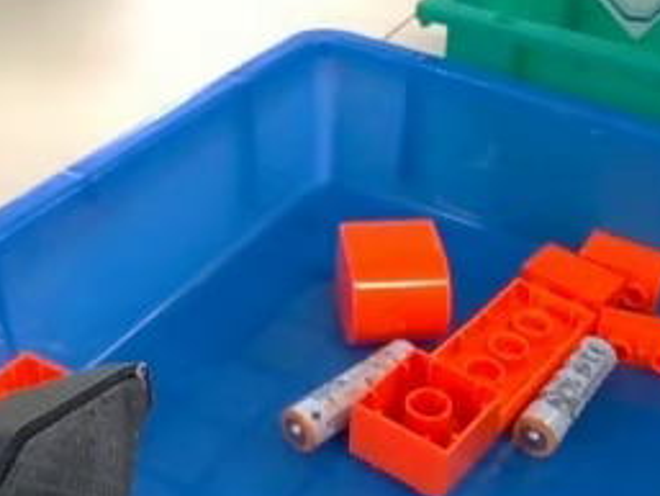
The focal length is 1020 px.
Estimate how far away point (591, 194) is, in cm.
34.5
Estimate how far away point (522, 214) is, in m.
0.358
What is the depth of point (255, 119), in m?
0.334
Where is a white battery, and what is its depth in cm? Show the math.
Location: (322, 409)
Edges: (286, 438), (401, 361)
Size in pixels = sqrt((401 - 286)**2 + (438 - 361)**2) = 138 px
Real size ~ 3.7 cm
Distance = focal length * real size / size in pixels = 1020 * 3.7 / 138 = 27.3 cm
